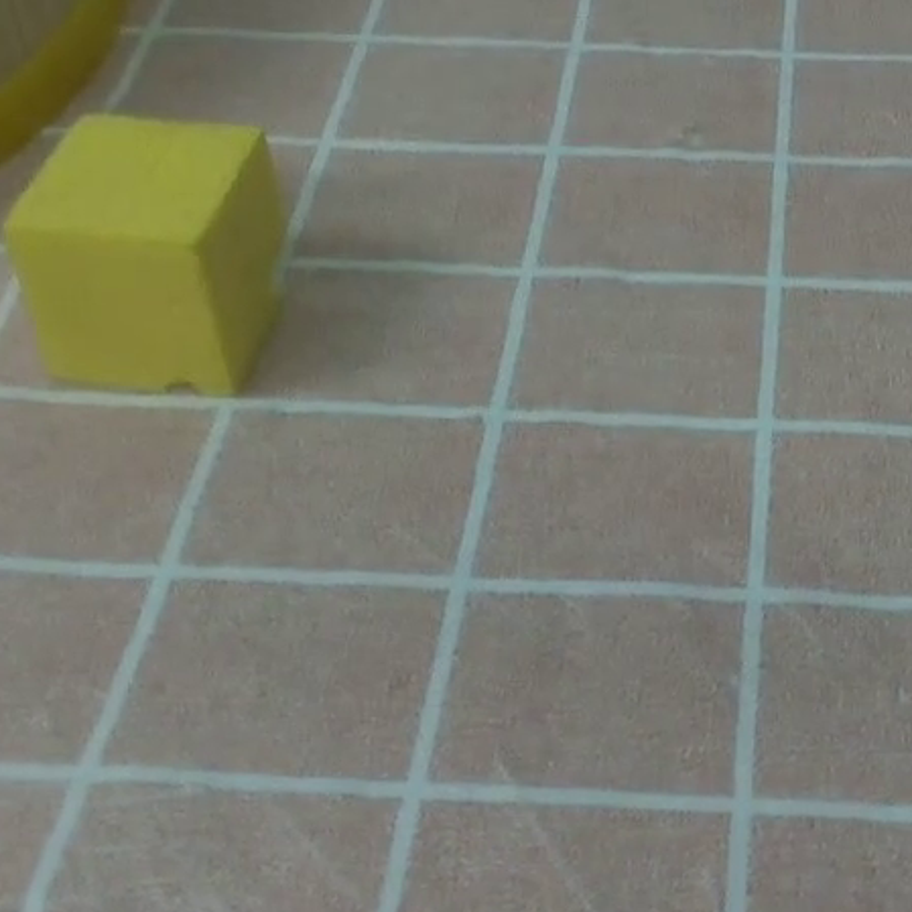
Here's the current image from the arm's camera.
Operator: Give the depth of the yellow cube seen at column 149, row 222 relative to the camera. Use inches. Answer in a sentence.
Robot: From the viewpoint of this photo, the yellow cube seen at column 149, row 222 is 12.5 in away.
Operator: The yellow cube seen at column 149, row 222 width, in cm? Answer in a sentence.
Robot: The real width of the yellow cube seen at column 149, row 222 is roughly 4.8 cm.
